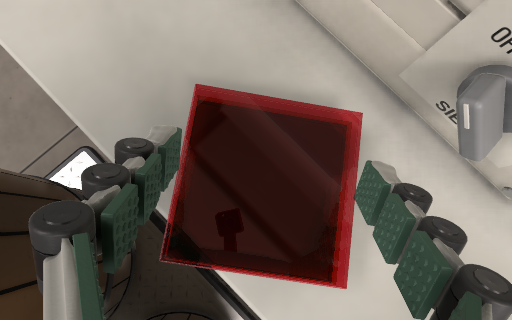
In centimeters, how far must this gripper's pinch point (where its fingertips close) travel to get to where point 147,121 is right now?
8.6

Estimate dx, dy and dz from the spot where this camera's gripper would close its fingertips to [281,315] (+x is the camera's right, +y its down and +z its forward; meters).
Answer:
(0.007, 0.077, 0.025)

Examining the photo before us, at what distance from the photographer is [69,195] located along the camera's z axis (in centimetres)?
60.4

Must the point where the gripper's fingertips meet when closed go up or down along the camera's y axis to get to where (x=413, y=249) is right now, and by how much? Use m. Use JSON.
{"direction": "down", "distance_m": 0.023}

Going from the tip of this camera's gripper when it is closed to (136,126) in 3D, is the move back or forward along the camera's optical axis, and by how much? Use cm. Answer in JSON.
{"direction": "forward", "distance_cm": 3.8}

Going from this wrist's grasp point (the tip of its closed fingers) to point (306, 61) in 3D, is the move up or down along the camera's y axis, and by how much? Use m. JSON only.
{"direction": "up", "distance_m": 0.069}

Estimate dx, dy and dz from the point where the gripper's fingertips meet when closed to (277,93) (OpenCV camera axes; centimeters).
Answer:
(0.6, -4.8, 4.9)

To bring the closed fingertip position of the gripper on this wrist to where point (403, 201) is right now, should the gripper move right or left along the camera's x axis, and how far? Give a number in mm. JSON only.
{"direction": "right", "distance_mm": 50}

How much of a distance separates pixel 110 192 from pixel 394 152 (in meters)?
0.163

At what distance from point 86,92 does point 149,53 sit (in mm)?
43

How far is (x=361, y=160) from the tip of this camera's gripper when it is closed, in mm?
73

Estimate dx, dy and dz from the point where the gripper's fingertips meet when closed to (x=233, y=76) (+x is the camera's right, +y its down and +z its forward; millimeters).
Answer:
(-21, -58, 49)

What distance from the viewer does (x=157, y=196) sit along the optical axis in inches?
5.12

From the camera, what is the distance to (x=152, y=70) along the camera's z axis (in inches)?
7.68

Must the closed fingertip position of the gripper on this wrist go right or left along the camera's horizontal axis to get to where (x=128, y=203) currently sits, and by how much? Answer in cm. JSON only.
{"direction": "left", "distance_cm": 4.6}

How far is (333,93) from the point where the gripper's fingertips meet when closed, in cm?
8.2

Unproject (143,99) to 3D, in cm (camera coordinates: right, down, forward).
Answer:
(-6.7, -3.6, 19.1)

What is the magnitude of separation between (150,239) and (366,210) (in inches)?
31.04

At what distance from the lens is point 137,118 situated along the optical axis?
0.619ft

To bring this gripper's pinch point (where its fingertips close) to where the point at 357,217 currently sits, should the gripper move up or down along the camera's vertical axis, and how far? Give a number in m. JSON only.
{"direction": "down", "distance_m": 0.026}
